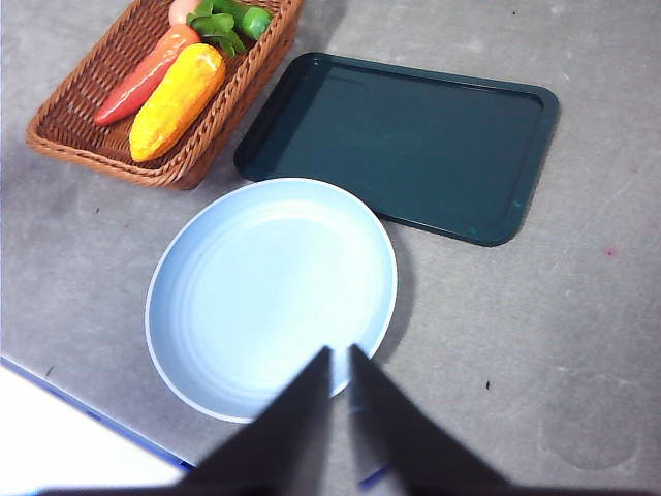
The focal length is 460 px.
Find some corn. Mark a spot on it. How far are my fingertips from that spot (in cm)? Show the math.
Where the fingertips would meet: at (342, 358), depth ≈ 12.3 cm
Corn: at (196, 74), depth ≈ 44.0 cm
Forward = object depth - fingertip depth = 44.0 - 12.3 = 31.7 cm
Right of the fingertips ≈ -13.4 cm
Down from the fingertips ≈ -19.1 cm
Straight-line distance = √(forward² + right² + down²) = √(31.7² + (-13.4)² + (-19.1)²) = 39.4 cm
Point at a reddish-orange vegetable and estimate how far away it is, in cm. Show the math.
Location: (138, 85)
Edges: (102, 124), (191, 28)
Span in the image = √((191 - 102)² + (124 - 28)²) = 131 px
Physical span ≈ 13.4 cm
Depth = focal length · physical span / span in the image = 460 · 13.4 / 131 = 47.1 cm
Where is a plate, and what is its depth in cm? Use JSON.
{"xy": [281, 273], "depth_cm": 38.3}
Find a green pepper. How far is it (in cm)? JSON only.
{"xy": [253, 20], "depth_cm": 44.4}
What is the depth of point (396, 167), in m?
0.404
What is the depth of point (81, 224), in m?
0.450
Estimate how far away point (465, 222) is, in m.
0.366
